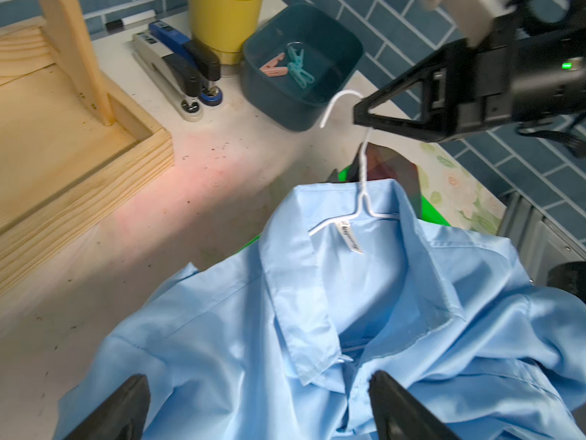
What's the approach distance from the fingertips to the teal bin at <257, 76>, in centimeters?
37.1 centimeters
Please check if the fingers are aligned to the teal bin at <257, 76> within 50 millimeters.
no
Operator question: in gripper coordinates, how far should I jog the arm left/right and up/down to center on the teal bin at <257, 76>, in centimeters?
left: 0.1 centimeters, up: 12.1 centimeters
